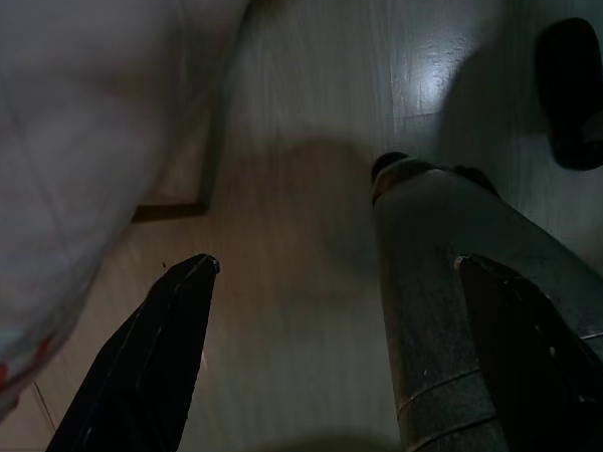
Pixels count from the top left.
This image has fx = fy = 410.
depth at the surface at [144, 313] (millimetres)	80
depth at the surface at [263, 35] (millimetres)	518
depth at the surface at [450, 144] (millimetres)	550
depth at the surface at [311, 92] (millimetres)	539
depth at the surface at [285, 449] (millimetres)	780
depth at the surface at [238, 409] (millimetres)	758
